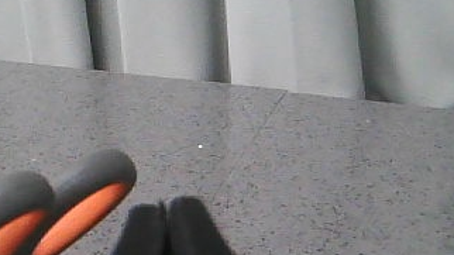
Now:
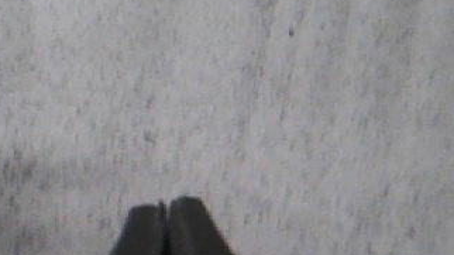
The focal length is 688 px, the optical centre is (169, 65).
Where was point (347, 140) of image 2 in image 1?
out of view
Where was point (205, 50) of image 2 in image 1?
out of view
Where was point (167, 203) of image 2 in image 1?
on the gripper
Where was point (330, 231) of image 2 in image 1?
out of view
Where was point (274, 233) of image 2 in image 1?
out of view
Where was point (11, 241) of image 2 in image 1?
out of view
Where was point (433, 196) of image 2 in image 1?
out of view
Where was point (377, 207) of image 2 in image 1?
out of view
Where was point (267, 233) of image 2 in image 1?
out of view
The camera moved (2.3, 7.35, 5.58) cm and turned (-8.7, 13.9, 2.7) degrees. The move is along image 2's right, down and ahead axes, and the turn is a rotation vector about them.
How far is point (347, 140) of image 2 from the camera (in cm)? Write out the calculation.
Same point in image 1: out of view, so can't triangulate
Depth ≈ 27.2 cm
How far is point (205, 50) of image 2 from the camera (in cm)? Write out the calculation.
Same point in image 1: out of view, so can't triangulate
Depth ≈ 34.1 cm
